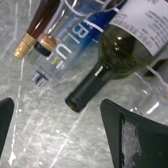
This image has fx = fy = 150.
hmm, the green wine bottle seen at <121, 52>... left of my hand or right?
My answer: right.
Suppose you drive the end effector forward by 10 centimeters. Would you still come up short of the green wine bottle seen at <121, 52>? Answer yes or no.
No.
